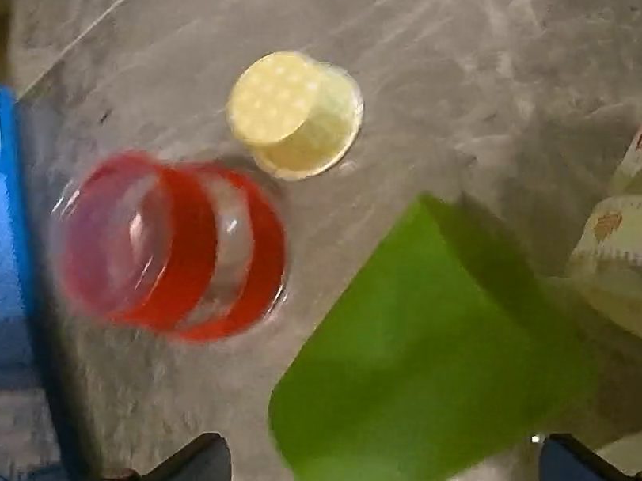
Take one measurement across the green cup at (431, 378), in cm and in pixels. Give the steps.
Physical size ~ 6.2 cm
Endpoints: (336, 302), (514, 446)
Apparent size = sqrt((514 - 336)**2 + (446 - 302)**2) = 229 px
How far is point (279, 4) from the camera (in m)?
0.237
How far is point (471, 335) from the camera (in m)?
0.134
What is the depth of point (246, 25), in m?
0.242
